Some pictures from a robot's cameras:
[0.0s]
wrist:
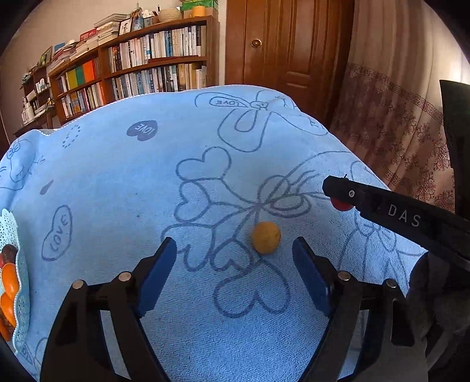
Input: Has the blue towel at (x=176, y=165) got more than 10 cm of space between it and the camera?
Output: Yes
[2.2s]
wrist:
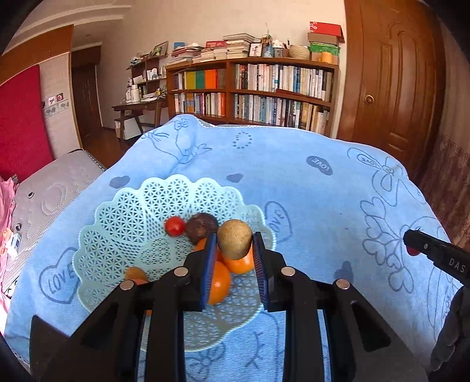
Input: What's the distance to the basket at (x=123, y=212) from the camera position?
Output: 21.0 cm
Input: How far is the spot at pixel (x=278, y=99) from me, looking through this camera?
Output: 116.5 cm
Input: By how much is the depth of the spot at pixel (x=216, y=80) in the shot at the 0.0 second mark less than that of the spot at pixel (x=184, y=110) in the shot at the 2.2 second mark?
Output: 70.3 cm
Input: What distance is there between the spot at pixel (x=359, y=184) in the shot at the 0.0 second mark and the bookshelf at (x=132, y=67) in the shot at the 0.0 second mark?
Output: 136.3 cm
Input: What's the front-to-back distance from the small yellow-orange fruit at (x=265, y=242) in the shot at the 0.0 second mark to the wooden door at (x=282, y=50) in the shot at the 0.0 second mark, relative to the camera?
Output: 74.9 cm
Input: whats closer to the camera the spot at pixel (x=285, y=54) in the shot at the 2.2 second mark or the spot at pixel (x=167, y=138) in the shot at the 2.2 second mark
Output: The spot at pixel (x=167, y=138) in the shot at the 2.2 second mark
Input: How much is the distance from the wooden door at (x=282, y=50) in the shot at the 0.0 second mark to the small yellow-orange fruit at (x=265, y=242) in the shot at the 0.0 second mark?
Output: 127.0 cm
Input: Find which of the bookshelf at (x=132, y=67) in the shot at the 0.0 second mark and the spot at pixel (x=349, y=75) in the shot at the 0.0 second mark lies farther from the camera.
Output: The bookshelf at (x=132, y=67) in the shot at the 0.0 second mark
